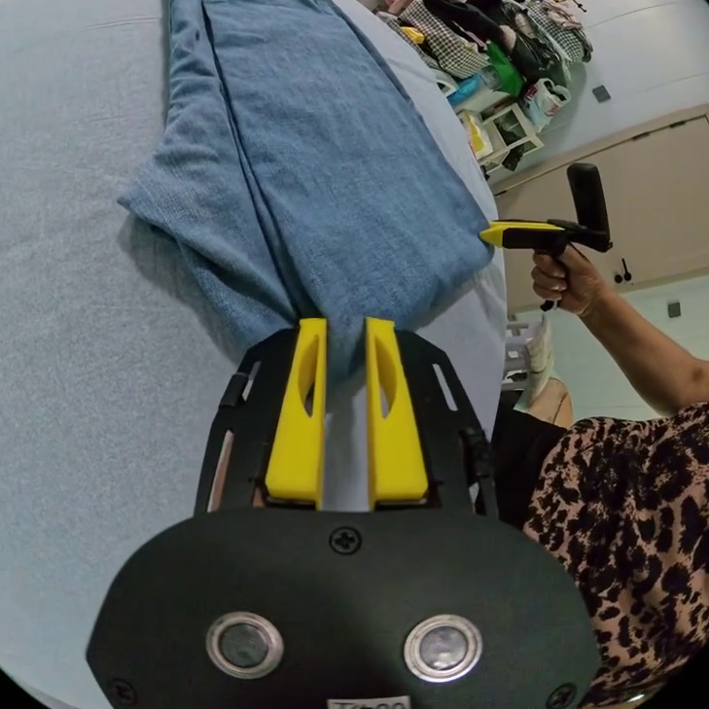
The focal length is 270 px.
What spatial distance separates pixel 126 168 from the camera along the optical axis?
11.5 centimetres

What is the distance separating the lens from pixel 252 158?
0.498 ft

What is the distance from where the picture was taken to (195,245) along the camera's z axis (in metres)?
0.126

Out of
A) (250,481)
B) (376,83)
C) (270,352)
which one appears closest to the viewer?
(250,481)

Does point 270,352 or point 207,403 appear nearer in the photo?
point 270,352

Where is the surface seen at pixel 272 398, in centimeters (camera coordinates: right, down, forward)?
(-2.6, 1.4, 8.5)

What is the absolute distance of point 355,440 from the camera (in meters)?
0.216

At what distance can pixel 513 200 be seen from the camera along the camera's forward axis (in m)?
1.561

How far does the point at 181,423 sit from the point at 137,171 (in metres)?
0.168

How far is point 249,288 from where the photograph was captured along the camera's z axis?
0.503 ft

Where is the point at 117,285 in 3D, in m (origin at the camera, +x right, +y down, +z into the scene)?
(-0.139, -0.037, 0.120)

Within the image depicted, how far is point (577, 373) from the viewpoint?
1.624 m

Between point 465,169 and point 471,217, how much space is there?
0.522 ft

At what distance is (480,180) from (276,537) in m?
0.533

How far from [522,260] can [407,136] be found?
1900 millimetres

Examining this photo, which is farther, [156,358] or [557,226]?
[557,226]

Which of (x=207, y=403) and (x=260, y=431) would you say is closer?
(x=260, y=431)

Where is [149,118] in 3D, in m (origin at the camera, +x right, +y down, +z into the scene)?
(-0.153, -0.171, 0.117)

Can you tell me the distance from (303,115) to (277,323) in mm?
184

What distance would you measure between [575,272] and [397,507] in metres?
0.357

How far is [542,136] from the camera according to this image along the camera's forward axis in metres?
1.156

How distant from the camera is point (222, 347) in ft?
0.522

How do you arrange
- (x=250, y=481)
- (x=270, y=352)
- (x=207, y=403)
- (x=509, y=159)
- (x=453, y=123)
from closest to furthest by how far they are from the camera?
(x=250, y=481), (x=270, y=352), (x=207, y=403), (x=453, y=123), (x=509, y=159)
